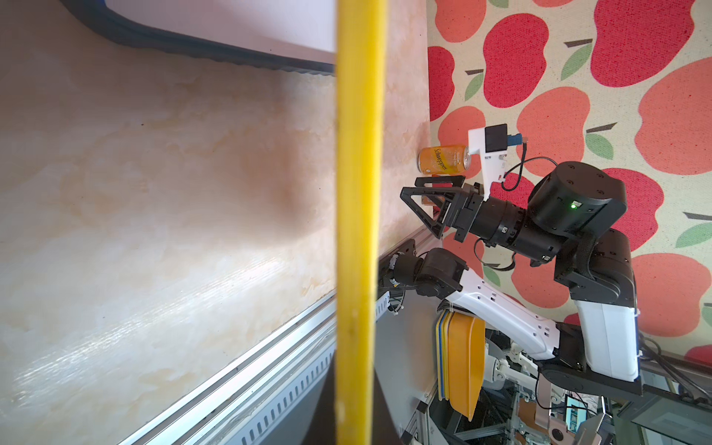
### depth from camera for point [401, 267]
Approx. 0.543 m.

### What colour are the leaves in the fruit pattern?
Green

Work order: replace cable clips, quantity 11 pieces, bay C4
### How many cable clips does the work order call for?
The work order calls for 11 pieces.

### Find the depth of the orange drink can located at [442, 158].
Approx. 0.594 m.

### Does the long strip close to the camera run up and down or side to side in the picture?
Up and down

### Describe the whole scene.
A blurry yellow strip runs down the middle of the view, in front of a shiny beige surface with part of a dark-rimmed, pale tray at the top. On the right, a black and white robot arm is seen near an orange can, against a pattern of red and orange apples with green leaves. Stacked yellow-orange containers and some clutter are visible at the lower right.

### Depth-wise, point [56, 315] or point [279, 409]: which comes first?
Point [56, 315].

